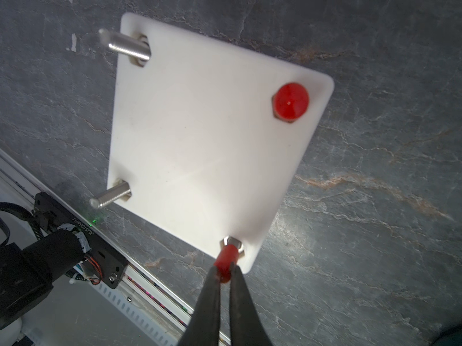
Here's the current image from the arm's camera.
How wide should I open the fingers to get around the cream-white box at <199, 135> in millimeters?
106 mm
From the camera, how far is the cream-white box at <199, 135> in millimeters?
101 mm
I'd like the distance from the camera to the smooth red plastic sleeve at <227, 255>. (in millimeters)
103 mm
